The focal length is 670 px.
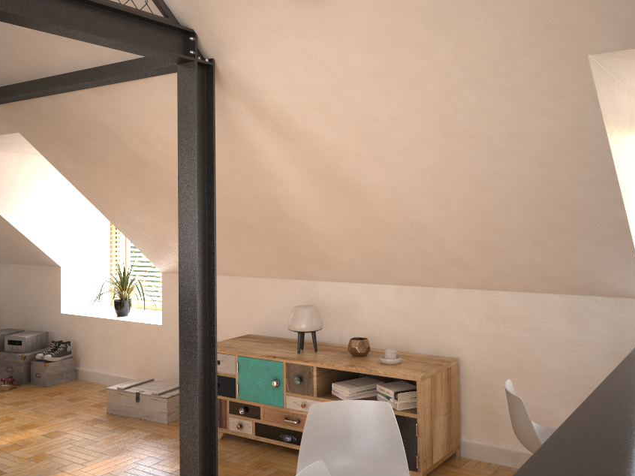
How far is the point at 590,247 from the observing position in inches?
139

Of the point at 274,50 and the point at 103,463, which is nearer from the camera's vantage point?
the point at 274,50

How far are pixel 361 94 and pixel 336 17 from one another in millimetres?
449

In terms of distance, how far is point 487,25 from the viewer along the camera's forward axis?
2.63m

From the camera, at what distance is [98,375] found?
6429 millimetres

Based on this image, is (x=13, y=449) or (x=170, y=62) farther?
(x=13, y=449)

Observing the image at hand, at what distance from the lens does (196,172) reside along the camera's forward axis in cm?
329

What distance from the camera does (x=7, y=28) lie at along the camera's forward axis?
12.5 ft

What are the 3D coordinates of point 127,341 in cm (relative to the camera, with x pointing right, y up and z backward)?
(-175, -94, -621)

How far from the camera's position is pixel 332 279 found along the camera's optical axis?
192 inches

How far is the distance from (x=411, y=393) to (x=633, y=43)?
7.74 ft

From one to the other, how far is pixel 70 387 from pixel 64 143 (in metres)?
2.66

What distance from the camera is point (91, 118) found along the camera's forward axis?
4.27 m

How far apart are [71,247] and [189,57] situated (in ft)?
13.7

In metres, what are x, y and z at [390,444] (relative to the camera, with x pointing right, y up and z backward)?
(0.27, -0.76, -2.52)

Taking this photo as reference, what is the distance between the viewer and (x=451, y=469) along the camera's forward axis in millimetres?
4174

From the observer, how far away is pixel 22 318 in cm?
714

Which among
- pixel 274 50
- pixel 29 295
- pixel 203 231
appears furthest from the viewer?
pixel 29 295

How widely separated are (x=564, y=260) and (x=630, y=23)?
1.61m

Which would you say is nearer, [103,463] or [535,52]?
[535,52]

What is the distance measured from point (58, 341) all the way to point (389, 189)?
4.26 meters

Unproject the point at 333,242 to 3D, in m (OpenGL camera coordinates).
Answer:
(0.11, -0.03, -4.44)

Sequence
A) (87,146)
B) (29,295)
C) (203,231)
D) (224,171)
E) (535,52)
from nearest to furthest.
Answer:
(535,52), (203,231), (224,171), (87,146), (29,295)
